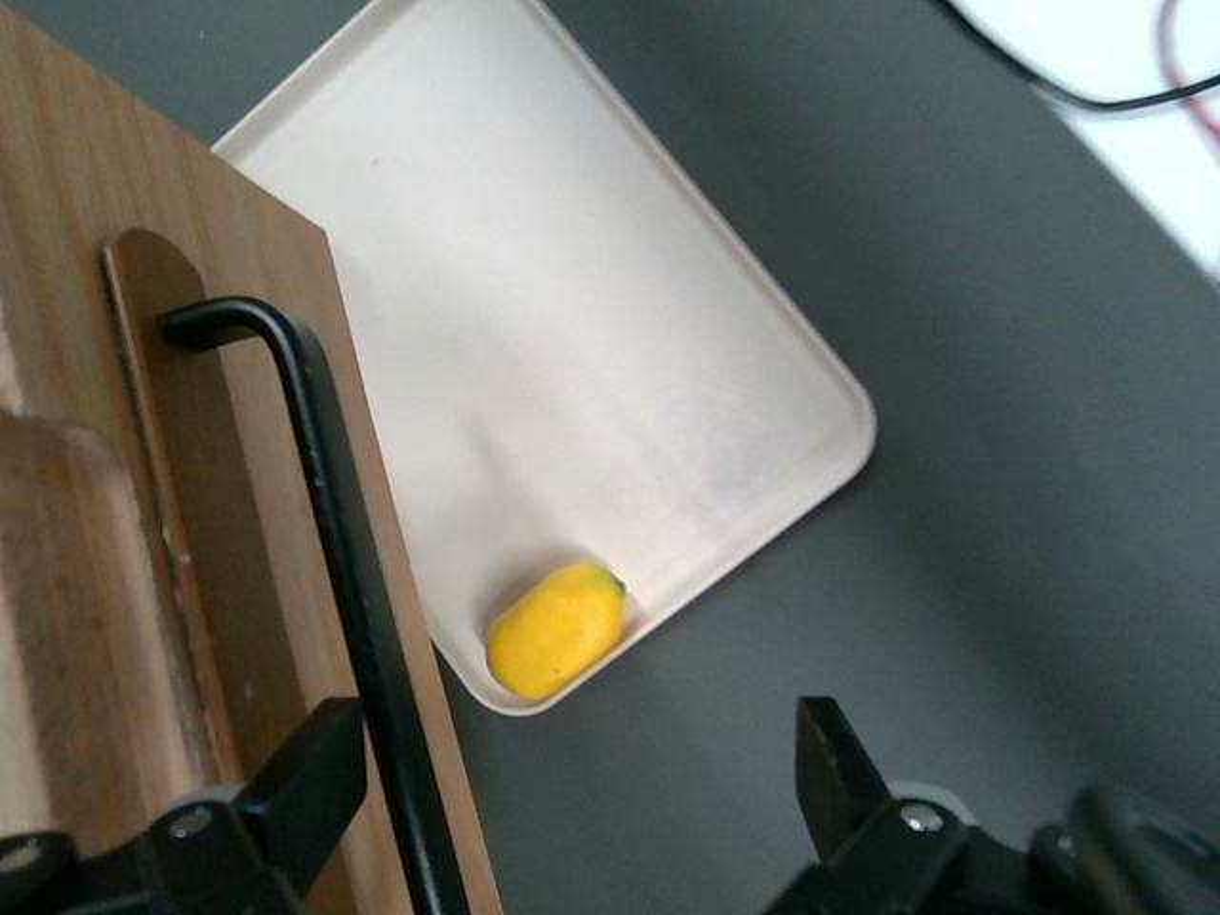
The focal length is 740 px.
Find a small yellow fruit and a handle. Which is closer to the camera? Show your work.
Small yellow fruit: pixel (565, 624), depth ≈ 36.4 cm
Handle: pixel (204, 325), depth ≈ 17.1 cm
Comparison: 17.1 < 36.4
Closer: handle
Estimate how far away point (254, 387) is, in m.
0.202
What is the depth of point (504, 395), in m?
0.415
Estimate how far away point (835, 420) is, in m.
0.389
